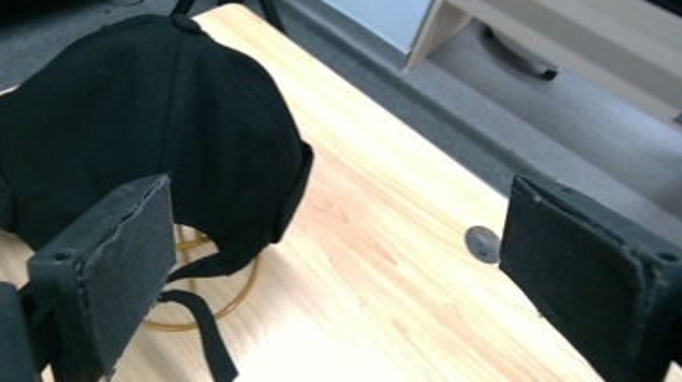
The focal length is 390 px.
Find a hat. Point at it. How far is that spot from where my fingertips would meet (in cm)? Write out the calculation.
Where the fingertips would meet: pixel (335, 189), depth ≈ 11.2 cm
Hat: pixel (149, 103), depth ≈ 18.9 cm
Ahead = object depth − fingertip depth = 18.9 − 11.2 = 7.7 cm
Right of the fingertips ≈ -8.4 cm
Down from the fingertips ≈ -3.7 cm
Total distance = √(ahead² + right² + down²) = √(7.7² + (-8.4)² + (-3.7)²) = 12.0 cm
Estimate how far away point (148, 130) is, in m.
0.189
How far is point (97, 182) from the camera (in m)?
0.198
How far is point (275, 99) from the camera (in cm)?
23.7
